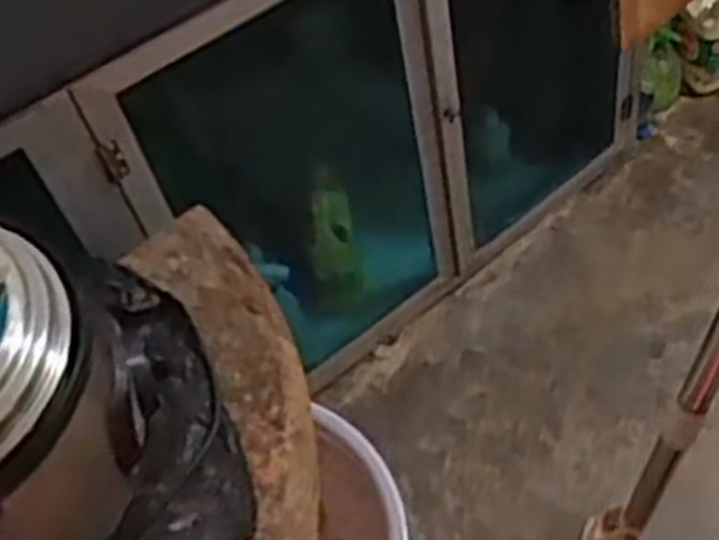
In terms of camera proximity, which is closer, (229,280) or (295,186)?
(229,280)

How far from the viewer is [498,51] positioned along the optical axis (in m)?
1.573

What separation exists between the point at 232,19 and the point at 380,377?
76.3cm

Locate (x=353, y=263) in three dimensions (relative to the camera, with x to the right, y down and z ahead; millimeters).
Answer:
(-7, -11, 1601)

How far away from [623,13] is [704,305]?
1.702ft

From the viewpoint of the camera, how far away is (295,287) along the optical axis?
1.511 meters

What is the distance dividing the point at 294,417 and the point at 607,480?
0.670 meters

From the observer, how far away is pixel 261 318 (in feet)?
3.295

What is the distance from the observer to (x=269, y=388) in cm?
96.5

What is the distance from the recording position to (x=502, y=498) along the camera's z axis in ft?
5.018

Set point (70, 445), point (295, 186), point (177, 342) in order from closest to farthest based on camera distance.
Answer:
1. point (70, 445)
2. point (177, 342)
3. point (295, 186)

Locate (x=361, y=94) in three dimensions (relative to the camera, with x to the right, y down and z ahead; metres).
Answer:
(0.004, -0.312, 1.864)

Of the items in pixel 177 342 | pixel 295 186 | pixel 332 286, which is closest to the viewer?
pixel 177 342

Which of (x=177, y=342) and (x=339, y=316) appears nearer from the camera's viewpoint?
(x=177, y=342)

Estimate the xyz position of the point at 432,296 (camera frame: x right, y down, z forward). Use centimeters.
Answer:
(11.7, 4.1, 166.6)

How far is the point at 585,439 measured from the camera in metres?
1.522

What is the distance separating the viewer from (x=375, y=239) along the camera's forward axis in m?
1.716

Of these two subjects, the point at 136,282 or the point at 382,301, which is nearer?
the point at 136,282

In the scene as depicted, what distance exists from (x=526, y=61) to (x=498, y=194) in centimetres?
35.9

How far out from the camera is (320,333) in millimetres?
1578

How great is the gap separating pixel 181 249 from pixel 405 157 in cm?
94.0

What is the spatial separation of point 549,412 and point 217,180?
2.331 ft

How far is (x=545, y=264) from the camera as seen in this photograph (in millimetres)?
1677
